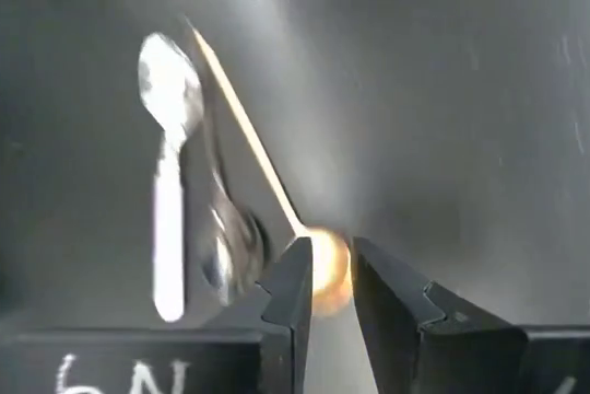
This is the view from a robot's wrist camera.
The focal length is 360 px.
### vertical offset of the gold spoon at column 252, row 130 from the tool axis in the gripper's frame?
up: 0.6 inches

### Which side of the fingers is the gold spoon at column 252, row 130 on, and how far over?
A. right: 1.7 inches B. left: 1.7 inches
B

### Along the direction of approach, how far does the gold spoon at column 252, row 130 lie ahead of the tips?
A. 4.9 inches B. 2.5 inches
A

